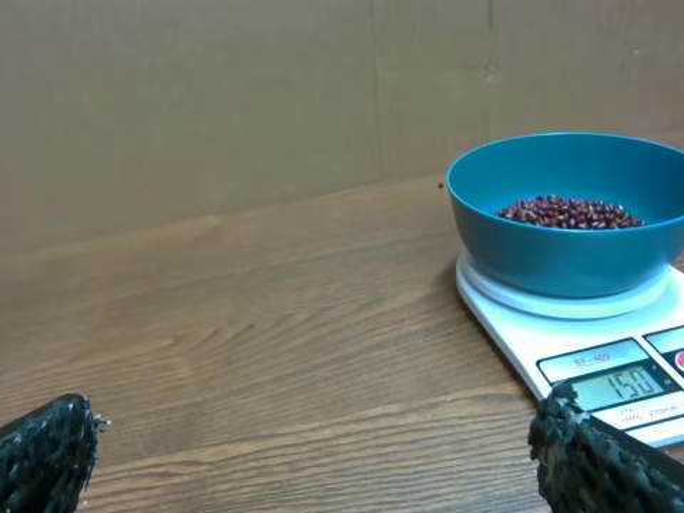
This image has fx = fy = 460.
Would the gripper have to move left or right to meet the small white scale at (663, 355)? Easy: right.
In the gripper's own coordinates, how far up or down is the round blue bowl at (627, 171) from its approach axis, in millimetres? The gripper's vertical error to the round blue bowl at (627, 171), expressed in its own frame, is 25 mm down.
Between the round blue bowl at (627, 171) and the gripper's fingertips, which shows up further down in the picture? In the picture, the gripper's fingertips appear further down.
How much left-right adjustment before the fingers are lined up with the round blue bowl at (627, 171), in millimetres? Close to 240 mm to the right.
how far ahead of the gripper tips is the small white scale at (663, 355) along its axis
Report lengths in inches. Around 6.0 in to go.
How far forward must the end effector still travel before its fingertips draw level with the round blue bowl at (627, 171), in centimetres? Roughly 28.3 cm ahead of the tips.
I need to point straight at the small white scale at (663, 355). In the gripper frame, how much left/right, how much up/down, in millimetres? Move the gripper 207 mm to the right and 103 mm down.
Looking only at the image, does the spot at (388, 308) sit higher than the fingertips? Yes.
